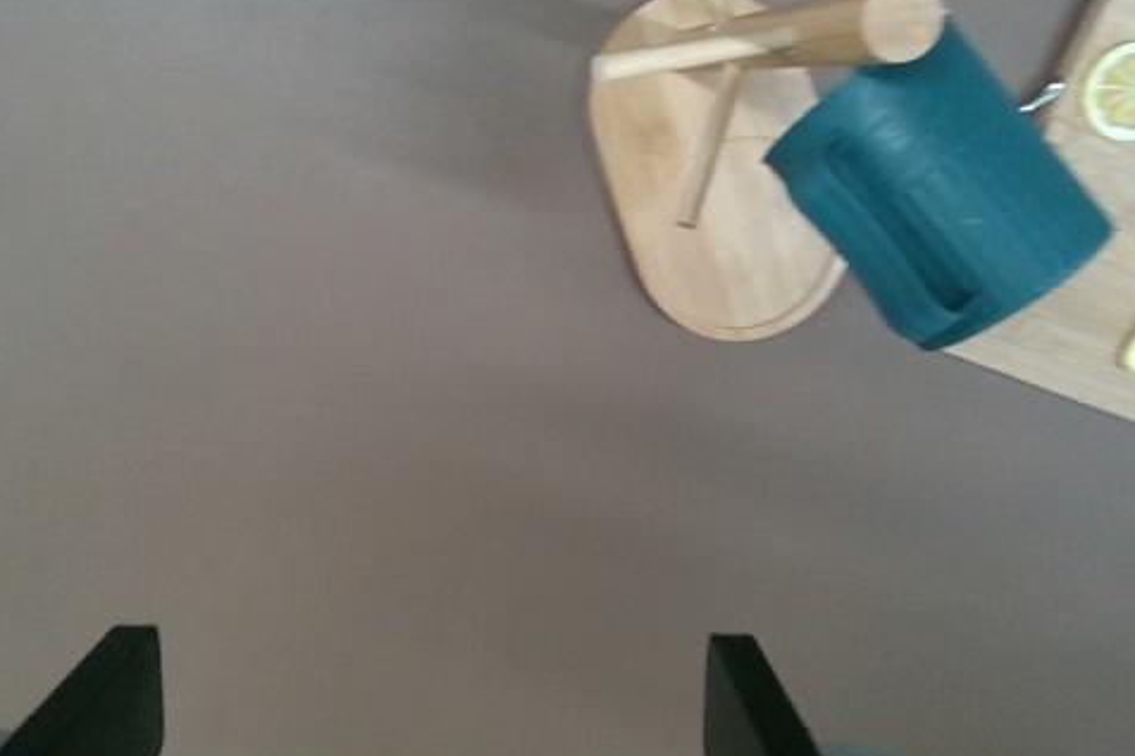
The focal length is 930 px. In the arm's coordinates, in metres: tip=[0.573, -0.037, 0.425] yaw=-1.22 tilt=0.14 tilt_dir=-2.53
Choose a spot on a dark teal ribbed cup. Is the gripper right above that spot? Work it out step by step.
Dark teal ribbed cup: pixel (919, 170)
Where the gripper would land: (451, 281)
Gap right in the image ≈ 0.159 m
Gap up in the image ≈ 0.079 m
Image right, in the arm's axes = (cos(yaw), sin(yaw)) = (cos(-1.22), sin(-1.22)) = (0.344, -0.939)
Image up, in the arm's axes = (-sin(yaw), cos(yaw)) = (0.939, 0.344)
Move = gap right · image right + gap up · image up = 0.159 · (0.344, -0.939) + 0.079 · (0.939, 0.344) = (0.129, -0.122) m
Target = tip + move = (0.573, -0.037) + (0.129, -0.122) = (0.702, -0.159) m
Distance to move = √(0.129² + (-0.122)²) = 0.178 m
Lined up (within 0.02 m)? 0.178 ≥ 0.02, so no
